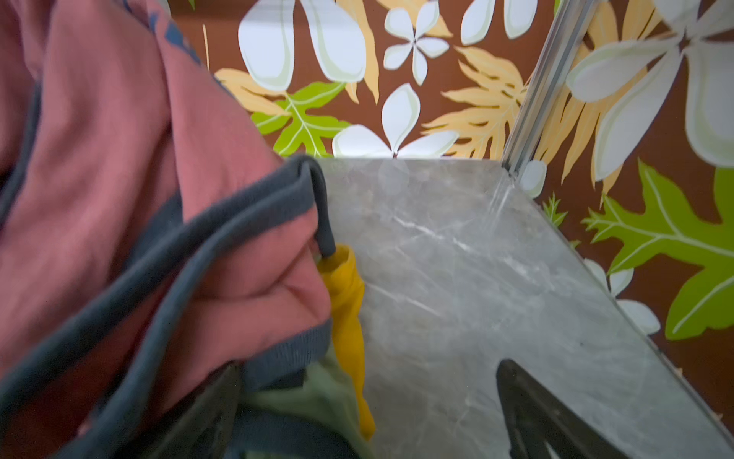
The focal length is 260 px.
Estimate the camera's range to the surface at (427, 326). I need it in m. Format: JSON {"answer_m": 0.228}
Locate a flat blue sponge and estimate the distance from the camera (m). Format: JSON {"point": null, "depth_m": null}
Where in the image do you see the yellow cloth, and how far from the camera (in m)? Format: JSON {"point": [345, 310], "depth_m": 0.194}
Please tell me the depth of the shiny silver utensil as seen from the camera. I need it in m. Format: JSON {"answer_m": null}
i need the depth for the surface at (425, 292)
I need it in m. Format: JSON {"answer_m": 0.254}
